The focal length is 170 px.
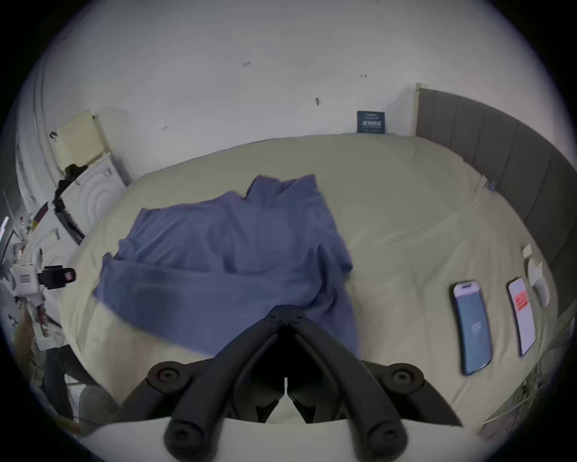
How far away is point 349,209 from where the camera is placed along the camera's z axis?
0.31 m

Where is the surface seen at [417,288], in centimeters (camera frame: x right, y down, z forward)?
(17.6, 7.8, 18.2)

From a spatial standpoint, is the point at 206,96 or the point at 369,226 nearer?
the point at 369,226

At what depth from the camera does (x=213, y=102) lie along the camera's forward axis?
0.76m

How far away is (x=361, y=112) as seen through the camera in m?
0.79

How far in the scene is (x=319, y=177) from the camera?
1.319 ft

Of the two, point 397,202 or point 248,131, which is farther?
point 248,131

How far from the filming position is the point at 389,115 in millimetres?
781

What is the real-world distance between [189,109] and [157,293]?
109.3 centimetres

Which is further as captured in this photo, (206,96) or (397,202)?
(206,96)

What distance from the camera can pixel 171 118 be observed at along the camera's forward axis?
78.9 centimetres

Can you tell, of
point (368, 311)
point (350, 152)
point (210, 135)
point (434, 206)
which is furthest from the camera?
point (210, 135)

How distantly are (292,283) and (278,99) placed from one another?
0.98 m

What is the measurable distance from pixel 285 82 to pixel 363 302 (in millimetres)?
1044

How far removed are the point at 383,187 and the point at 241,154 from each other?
59.4 centimetres

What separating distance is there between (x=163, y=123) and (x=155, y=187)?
0.58 meters

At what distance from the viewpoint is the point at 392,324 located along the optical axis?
162mm

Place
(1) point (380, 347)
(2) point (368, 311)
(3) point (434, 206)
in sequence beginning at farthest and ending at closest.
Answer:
(3) point (434, 206), (2) point (368, 311), (1) point (380, 347)

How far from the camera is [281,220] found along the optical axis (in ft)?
1.00

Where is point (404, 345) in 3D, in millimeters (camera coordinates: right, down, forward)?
(135, 134, 140)

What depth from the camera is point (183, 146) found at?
3.106 ft

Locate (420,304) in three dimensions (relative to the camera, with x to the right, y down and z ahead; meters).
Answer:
(0.172, 0.095, 0.166)

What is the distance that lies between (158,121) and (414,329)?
1.51 m
